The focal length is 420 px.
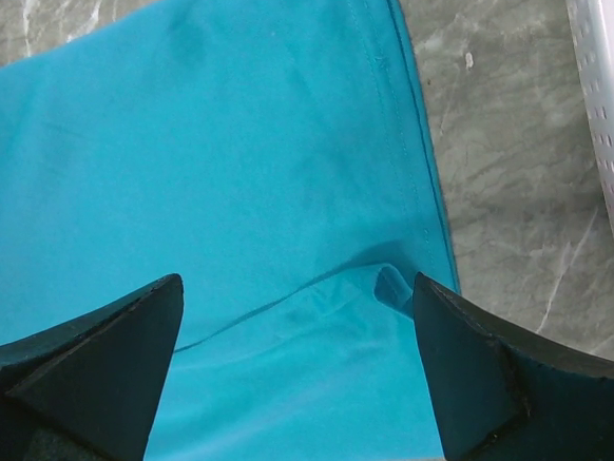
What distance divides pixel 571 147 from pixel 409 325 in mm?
126

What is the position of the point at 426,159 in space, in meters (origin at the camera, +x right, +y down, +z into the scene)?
(0.064, -0.038, 0.221)

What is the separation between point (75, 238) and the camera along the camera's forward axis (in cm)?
28.1

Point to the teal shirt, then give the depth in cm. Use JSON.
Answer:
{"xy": [229, 164], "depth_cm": 24.6}

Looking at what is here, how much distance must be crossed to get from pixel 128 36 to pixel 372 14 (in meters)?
0.14

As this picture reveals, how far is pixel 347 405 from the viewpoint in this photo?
26.4 centimetres

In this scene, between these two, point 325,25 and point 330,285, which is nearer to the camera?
point 325,25

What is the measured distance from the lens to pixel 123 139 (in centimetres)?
25.6

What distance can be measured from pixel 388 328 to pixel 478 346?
15.7 cm

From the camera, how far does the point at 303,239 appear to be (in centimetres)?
24.6

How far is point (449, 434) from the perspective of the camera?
109 mm

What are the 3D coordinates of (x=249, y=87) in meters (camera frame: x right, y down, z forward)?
(-0.032, -0.080, 0.233)

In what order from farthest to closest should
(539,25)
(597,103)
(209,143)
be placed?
1. (209,143)
2. (539,25)
3. (597,103)

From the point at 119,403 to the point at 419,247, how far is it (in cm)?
17.3

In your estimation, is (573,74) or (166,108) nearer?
(573,74)

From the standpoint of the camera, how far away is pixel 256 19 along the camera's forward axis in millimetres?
224

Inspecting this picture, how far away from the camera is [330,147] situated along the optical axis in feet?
0.76

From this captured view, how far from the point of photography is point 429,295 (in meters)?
0.13
